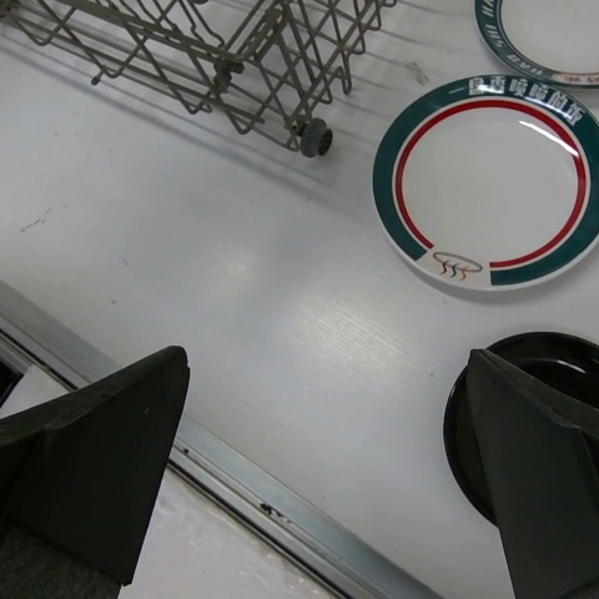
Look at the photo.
Sideways distance, fingertips to the dish rack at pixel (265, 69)?
[A] left by 0.07 metres
[B] right by 0.07 metres
A
how far left or right do the fingers have to go to be in line with the black plate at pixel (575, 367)
[A] left by 0.18 metres
[B] right by 0.18 metres
B
From where this photo was taken, how far away is the black plate?
[A] 0.60 metres
[B] 0.99 metres
[C] 0.37 metres
[D] 1.64 metres
C
Along the approach direction, how far must the gripper still advance to reach the dish rack?
[A] 0.64 metres
[B] 1.02 metres
[C] 0.40 metres
C
